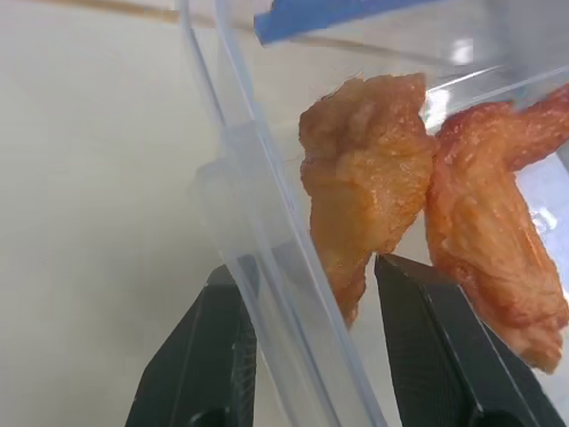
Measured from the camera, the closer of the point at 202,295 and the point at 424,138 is the point at 202,295.
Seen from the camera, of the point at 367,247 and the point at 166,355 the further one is the point at 367,247.
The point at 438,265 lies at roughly 4.4 inches from the camera.
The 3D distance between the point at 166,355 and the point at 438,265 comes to 2.8 inches.
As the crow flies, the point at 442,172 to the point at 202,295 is 2.5 inches.
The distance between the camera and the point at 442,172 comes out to 4.3 inches.
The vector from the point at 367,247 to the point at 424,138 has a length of 1.2 inches.
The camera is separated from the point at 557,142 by 5.1 inches.
